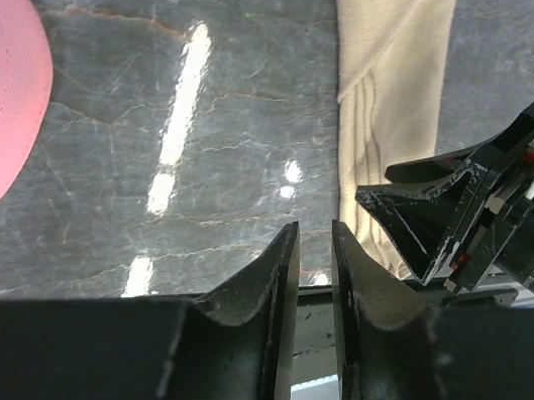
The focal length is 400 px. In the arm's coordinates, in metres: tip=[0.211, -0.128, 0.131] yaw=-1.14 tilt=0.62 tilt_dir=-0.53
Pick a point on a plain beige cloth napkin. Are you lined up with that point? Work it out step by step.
Plain beige cloth napkin: pixel (395, 4)
Going straight down, the gripper lands at: (212, 123)
Error right in the picture ~ 0.130 m
Error up in the picture ~ 0.060 m
Picture right, in the arm's axes = (cos(yaw), sin(yaw)) = (cos(-1.14), sin(-1.14)) = (0.418, -0.909)
Picture up, in the arm's axes = (-sin(yaw), cos(yaw)) = (0.909, 0.418)
Move = error right * picture right + error up * picture up = 0.130 * (0.418, -0.909) + 0.060 * (0.909, 0.418) = (0.109, -0.093) m
Target = tip + move = (0.211, -0.128) + (0.109, -0.093) = (0.320, -0.221) m
Length of the move = sqrt(0.109**2 + (-0.093)**2) = 0.143 m
Lined up (within 0.02 m)? 0.143 >= 0.02, so no
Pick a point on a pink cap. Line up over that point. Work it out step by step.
Pink cap: pixel (20, 50)
Going straight down, the gripper lands at: (212, 123)
Error right in the picture ~ -0.079 m
Error up in the picture ~ 0.058 m
Picture right, in the arm's axes = (cos(yaw), sin(yaw)) = (cos(-1.14), sin(-1.14)) = (0.418, -0.909)
Picture up, in the arm's axes = (-sin(yaw), cos(yaw)) = (0.909, 0.418)
Move = error right * picture right + error up * picture up = -0.079 * (0.418, -0.909) + 0.058 * (0.909, 0.418) = (0.020, 0.096) m
Target = tip + move = (0.211, -0.128) + (0.020, 0.096) = (0.231, -0.032) m
Length of the move = sqrt(0.020**2 + 0.096**2) = 0.098 m
Lined up before moving (within 0.02 m)? 0.098 >= 0.02, so no
